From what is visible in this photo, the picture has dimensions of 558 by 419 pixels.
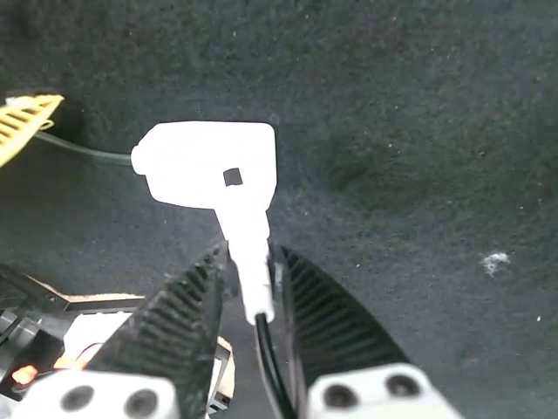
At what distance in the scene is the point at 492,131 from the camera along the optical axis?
14.1 centimetres

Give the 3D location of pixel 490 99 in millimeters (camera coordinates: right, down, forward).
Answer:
(73, -35, 134)

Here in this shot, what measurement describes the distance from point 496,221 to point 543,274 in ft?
0.13

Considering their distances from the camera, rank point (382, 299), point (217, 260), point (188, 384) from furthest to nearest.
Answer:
point (382, 299), point (217, 260), point (188, 384)

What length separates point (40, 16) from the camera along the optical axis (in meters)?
0.14

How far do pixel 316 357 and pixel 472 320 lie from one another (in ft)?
0.49

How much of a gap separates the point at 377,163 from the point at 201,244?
94 mm

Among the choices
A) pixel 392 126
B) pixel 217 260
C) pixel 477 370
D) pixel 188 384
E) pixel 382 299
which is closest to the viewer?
pixel 188 384

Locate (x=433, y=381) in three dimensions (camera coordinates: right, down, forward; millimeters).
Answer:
(95, 105, 237)

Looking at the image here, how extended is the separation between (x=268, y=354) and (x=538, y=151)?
0.12 m

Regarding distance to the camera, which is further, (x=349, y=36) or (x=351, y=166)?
(x=351, y=166)

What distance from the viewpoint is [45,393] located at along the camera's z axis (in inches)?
2.94

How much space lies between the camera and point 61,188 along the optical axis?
0.19 meters

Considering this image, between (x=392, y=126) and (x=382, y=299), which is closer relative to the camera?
(x=392, y=126)

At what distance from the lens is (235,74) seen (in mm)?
141

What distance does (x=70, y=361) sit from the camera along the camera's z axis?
0.784ft

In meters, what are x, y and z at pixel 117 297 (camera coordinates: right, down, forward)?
(-0.092, 0.054, 0.232)

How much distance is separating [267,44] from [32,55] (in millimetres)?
89

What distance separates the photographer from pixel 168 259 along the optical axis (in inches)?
8.12

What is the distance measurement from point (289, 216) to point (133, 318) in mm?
93

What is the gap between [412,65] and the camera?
0.13 meters

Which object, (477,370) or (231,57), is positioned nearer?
(231,57)

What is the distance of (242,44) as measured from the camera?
0.13 m
